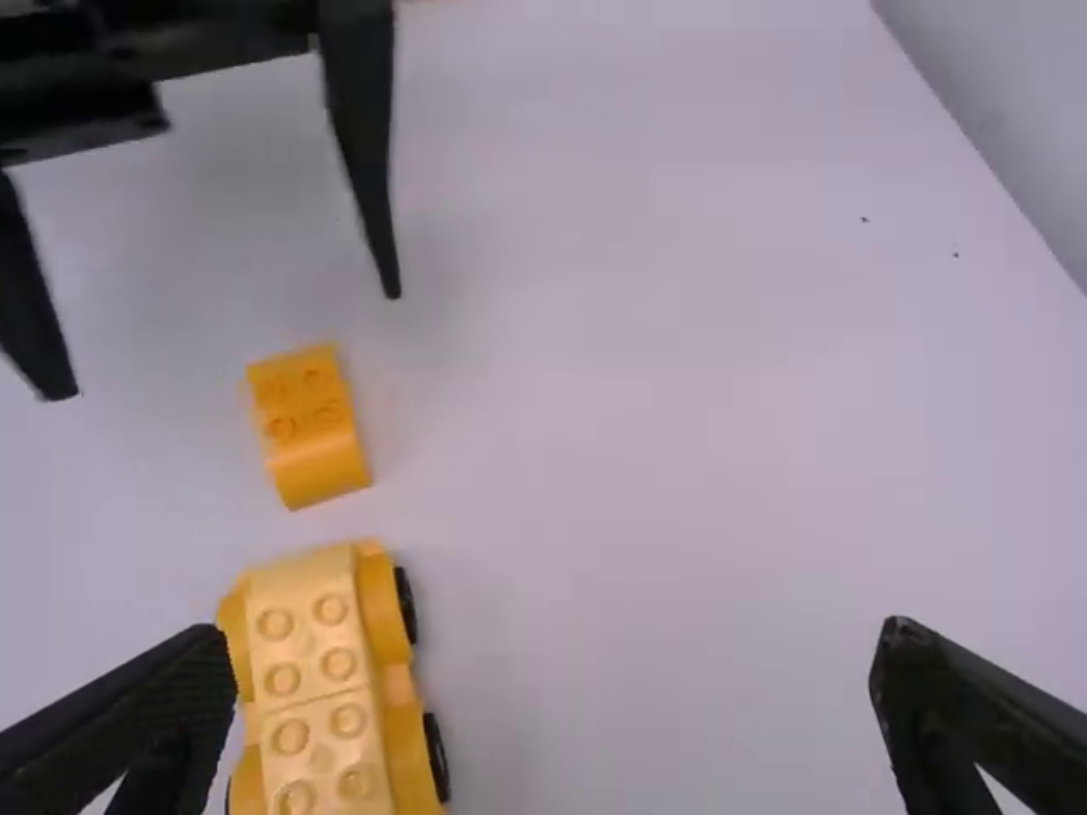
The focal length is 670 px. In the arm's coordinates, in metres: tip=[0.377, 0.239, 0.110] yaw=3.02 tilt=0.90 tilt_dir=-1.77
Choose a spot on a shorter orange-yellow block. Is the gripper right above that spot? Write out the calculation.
Shorter orange-yellow block: at (309, 425)
Going straight down, the gripper lands at: (512, 703)
Gap right in the image: about -0.074 m
Gap up in the image: about 0.091 m
Image right, in the arm's axes = (cos(yaw), sin(yaw)) = (cos(3.02), sin(3.02)) = (-0.993, 0.121)
Image up, in the arm's axes = (-sin(yaw), cos(yaw)) = (-0.121, -0.993)
Move = gap right * image right + gap up * image up = -0.074 * (-0.993, 0.121) + 0.091 * (-0.121, -0.993) = (0.062, -0.099) m
New position = tip + move = (0.377, 0.239) + (0.062, -0.099) = (0.439, 0.140) m
Distance to move = sqrt(0.062^2 + (-0.099)^2) = 0.117 m
Lined up (within 0.02 m)? 0.117 >= 0.02, so no
